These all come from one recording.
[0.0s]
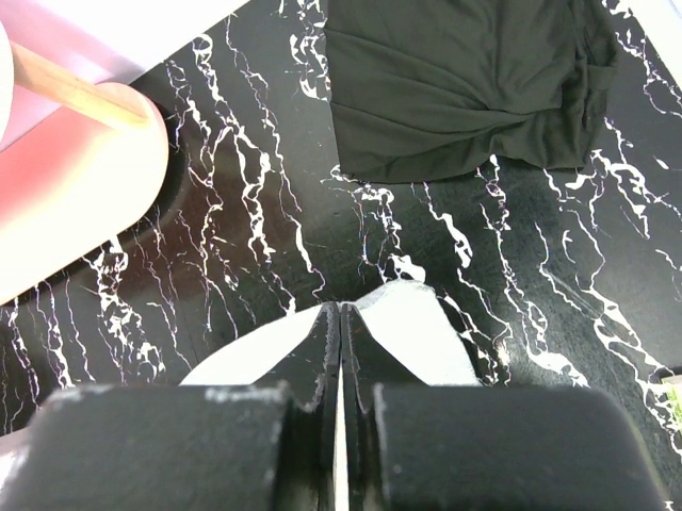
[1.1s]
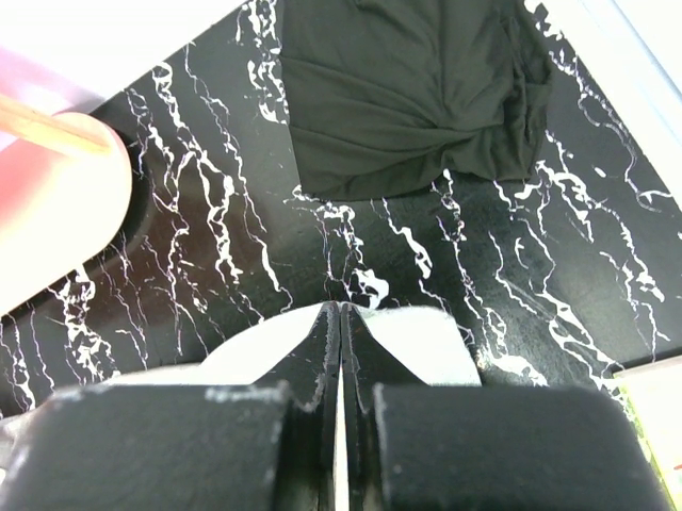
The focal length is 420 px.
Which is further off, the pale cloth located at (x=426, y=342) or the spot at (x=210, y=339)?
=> It's the spot at (x=210, y=339).
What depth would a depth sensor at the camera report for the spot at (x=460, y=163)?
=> Its depth is about 36.6cm.
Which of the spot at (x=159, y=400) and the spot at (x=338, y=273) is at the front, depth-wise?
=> The spot at (x=159, y=400).
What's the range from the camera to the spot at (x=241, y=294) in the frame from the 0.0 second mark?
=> It's 44.2cm away.
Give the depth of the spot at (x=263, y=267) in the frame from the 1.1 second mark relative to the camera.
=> About 43.2cm.
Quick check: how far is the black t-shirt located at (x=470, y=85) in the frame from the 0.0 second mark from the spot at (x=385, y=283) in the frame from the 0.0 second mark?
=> About 18.4cm apart.
